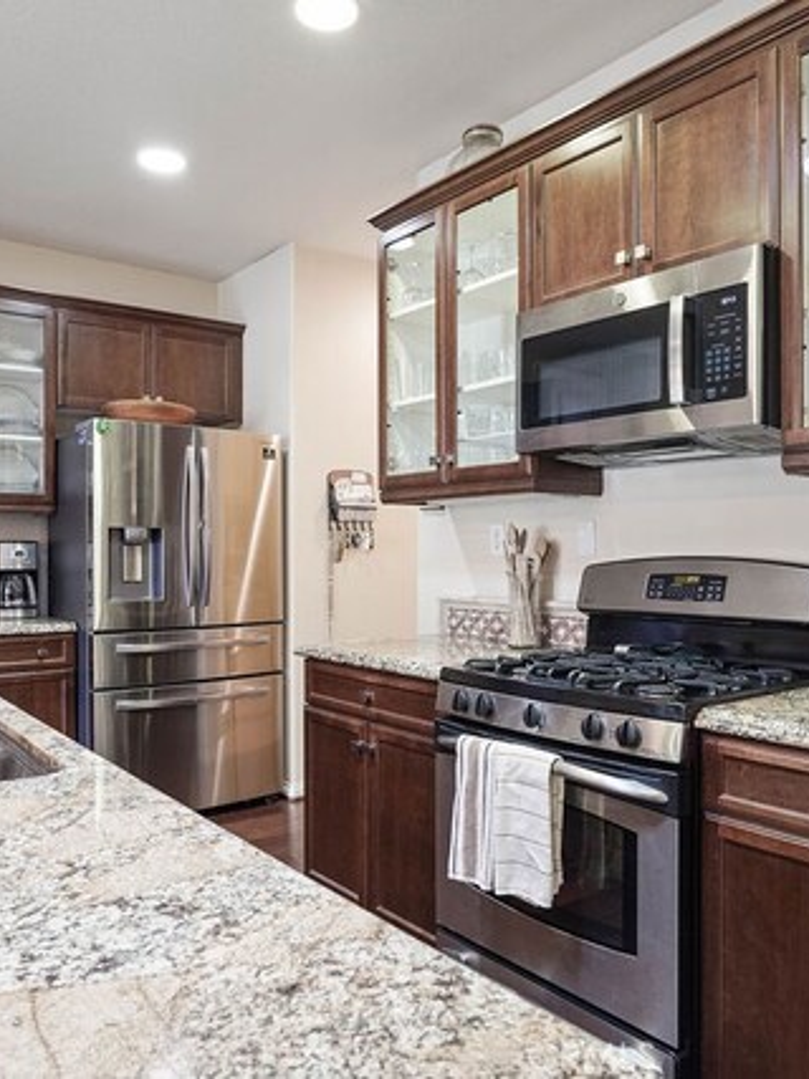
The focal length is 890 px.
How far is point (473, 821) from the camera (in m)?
2.080
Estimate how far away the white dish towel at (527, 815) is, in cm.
195.6
